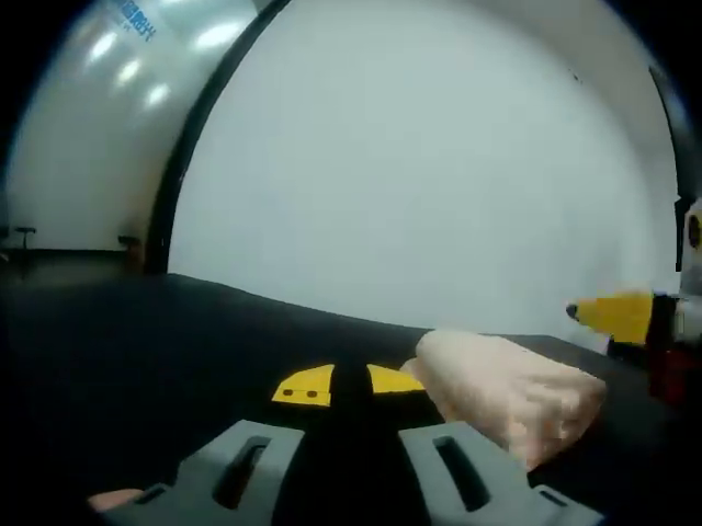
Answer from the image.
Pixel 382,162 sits 20.3 inches from the camera.
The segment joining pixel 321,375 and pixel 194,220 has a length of 23.0 inches.
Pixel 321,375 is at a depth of 3.9 inches.
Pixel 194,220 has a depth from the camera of 19.2 inches.
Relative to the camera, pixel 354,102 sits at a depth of 19.8 inches.
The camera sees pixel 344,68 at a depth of 19.4 inches.
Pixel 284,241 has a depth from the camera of 20.1 inches.
